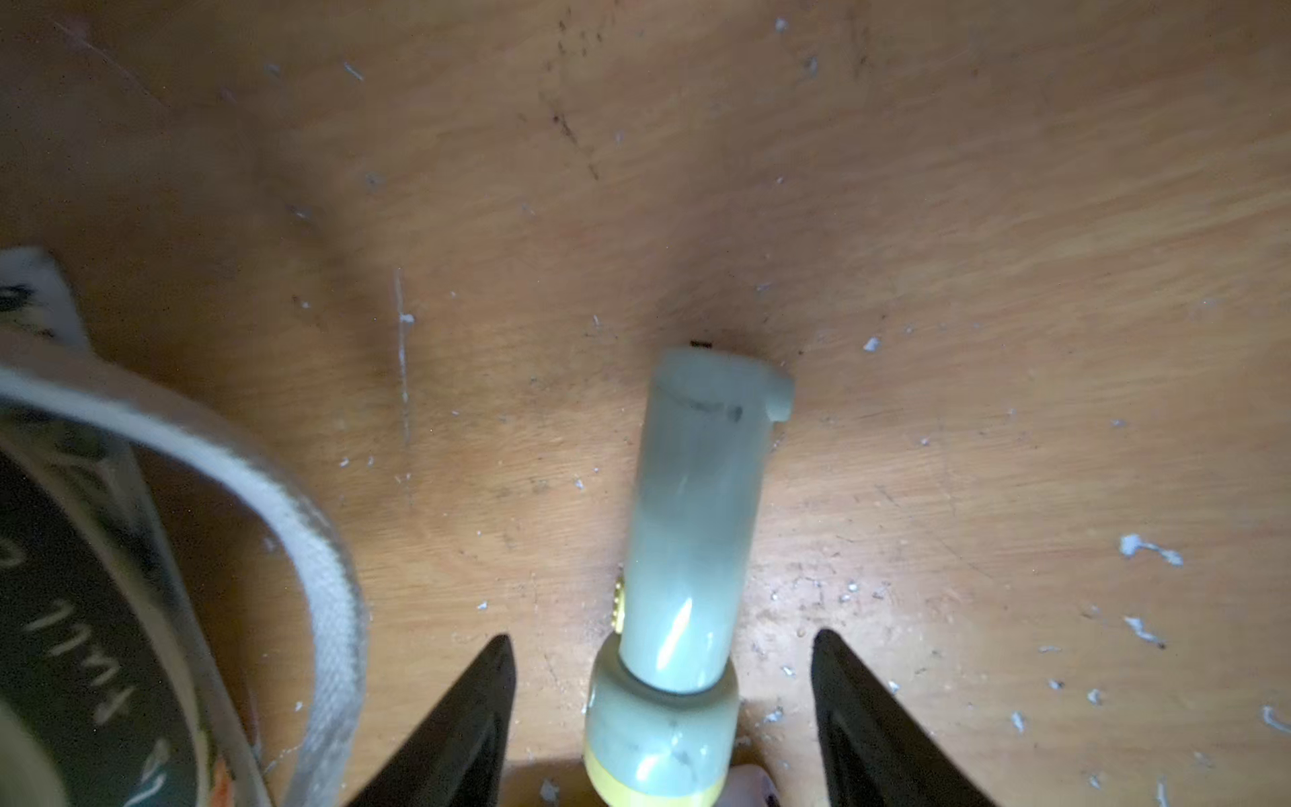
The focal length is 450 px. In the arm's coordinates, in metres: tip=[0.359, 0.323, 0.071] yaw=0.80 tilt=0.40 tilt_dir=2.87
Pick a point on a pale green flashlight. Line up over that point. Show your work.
Pale green flashlight: at (687, 532)
Spot straight below the gripper: (683, 597)
Gap right in the image ~ 0.001 m
Gap up in the image ~ 0.016 m
Image right, in the arm's axes = (cos(yaw), sin(yaw)) = (cos(0.80), sin(0.80)) = (0.697, 0.717)
Image up, in the arm's axes = (-sin(yaw), cos(yaw)) = (-0.717, 0.697)
Move = gap right * image right + gap up * image up = 0.001 * (0.697, 0.717) + 0.016 * (-0.717, 0.697) = (-0.011, 0.012) m
Goal = tip + move = (0.359, 0.323) + (-0.011, 0.012) = (0.348, 0.335) m
Distance to move = sqrt((-0.011)**2 + 0.012**2) = 0.016 m
Lined up before moving (within 0.02 m)? 0.016 < 0.02, so yes
